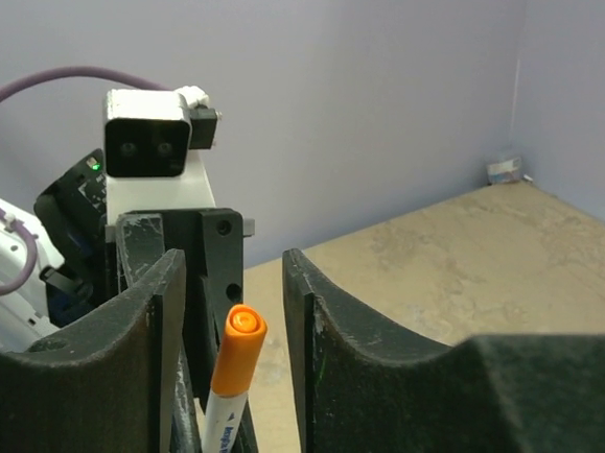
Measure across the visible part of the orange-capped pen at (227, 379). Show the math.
Physical size ≈ 1.1 cm
Endpoints: (212, 375), (248, 385)
Apparent size = √((248 - 212)² + (385 - 375)²) = 37 px
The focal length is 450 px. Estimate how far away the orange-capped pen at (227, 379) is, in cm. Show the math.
Depth = focal length · physical size / apparent size = 450 · 1.1 / 37 = 13.4 cm
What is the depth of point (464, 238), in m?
0.727
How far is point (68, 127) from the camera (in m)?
0.653
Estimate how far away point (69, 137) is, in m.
0.660
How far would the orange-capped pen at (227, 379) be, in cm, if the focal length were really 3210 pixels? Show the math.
Depth = focal length · physical size / apparent size = 3210 · 1.1 / 37 = 95.4 cm
